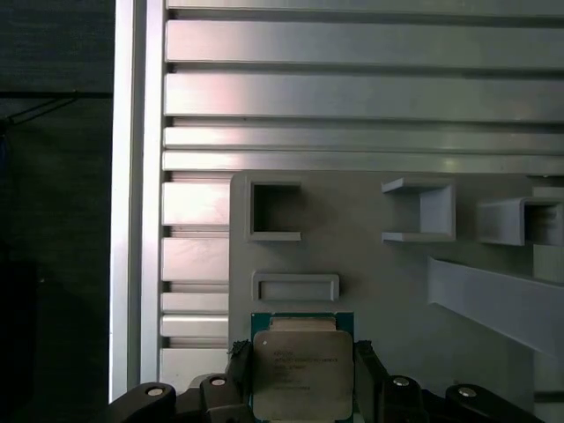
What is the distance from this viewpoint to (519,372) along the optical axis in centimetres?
24.8

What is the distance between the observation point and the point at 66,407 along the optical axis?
1062mm

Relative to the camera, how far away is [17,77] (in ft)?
3.604

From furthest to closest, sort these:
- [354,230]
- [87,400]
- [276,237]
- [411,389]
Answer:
[87,400]
[354,230]
[276,237]
[411,389]

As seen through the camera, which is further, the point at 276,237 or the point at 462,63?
the point at 462,63

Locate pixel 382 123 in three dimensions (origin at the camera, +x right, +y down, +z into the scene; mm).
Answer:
(75, -67, 256)

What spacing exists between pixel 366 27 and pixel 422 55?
0.152 ft

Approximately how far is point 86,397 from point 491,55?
1.296 metres

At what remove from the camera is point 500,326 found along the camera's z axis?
17.3cm

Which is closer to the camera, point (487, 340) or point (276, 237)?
point (276, 237)

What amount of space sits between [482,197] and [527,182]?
36 millimetres

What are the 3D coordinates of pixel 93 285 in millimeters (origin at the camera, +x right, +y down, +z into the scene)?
(-575, 216, 1072)

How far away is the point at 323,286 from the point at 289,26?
0.189 m

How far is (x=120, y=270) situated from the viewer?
0.821 ft

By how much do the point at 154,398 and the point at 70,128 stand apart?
122.1 cm

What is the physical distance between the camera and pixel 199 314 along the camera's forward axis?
0.829 ft

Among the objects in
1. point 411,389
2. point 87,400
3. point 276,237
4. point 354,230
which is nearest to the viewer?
point 411,389

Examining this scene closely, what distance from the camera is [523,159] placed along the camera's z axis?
0.256 metres

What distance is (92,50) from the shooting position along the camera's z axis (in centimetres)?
110.1

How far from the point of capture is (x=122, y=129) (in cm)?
25.1

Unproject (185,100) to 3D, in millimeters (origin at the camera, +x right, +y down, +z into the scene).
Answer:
(-69, -83, 254)

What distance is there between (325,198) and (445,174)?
0.090 meters

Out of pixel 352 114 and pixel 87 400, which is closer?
pixel 352 114
